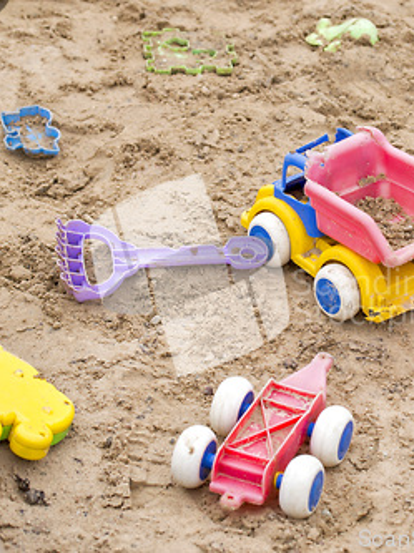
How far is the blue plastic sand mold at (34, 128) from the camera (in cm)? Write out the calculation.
Edges: (3, 132), (60, 132)
Real size ≈ 24.5 cm
Apparent size = 60 − 3 = 57 px
Focal length ≈ 900 px
Distance from the camera = focal length × real size / apparent size = 900 × 24.5 / 57 = 386.8 cm
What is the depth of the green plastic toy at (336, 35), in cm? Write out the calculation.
Edges: (305, 38), (378, 36)
Real size ≈ 37.2 cm
Apparent size = √((378 − 305)² + (38 − 36)²) = 73 px
Distance from the camera = focal length × real size / apparent size = 900 × 37.2 / 73 = 458.6 cm
